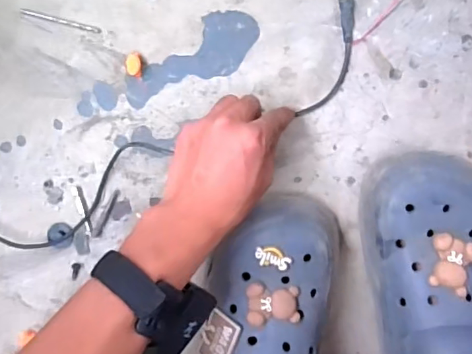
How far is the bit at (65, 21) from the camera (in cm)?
47.4
